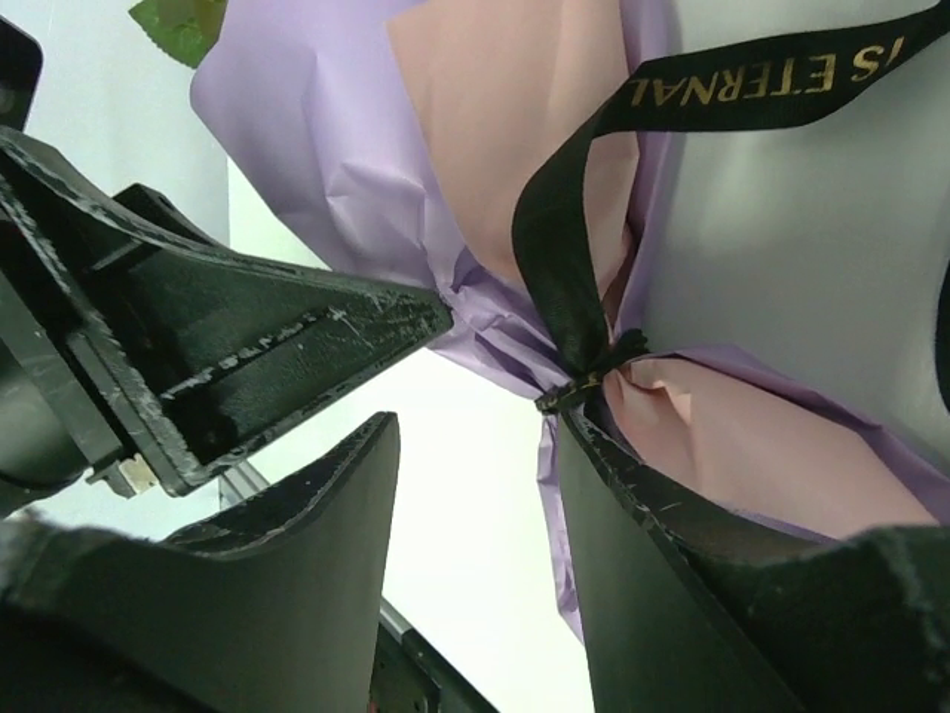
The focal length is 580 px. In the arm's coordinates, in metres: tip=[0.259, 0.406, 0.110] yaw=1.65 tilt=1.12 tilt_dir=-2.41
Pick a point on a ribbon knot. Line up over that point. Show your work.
Ribbon knot: pixel (590, 383)
Spot straight below the gripper: (590, 408)
Offset right in the picture ≈ 0.000 m
Offset up in the picture ≈ 0.007 m
Picture right, in the arm's axes = (cos(yaw), sin(yaw)) = (cos(1.65), sin(1.65)) = (-0.079, 0.997)
Picture up, in the arm's axes = (-sin(yaw), cos(yaw)) = (-0.997, -0.079)
Move = offset right × picture right + offset up × picture up = 0.000 × (-0.079, 0.997) + 0.007 × (-0.997, -0.079) = (-0.007, -0.001) m
New position = tip + move = (0.259, 0.406) + (-0.007, -0.001) = (0.252, 0.405) m
Length of the move = √((-0.007)² + (-0.001)²) = 0.007 m
Lined up to begin with (within 0.02 m)? 0.007 < 0.02, so yes
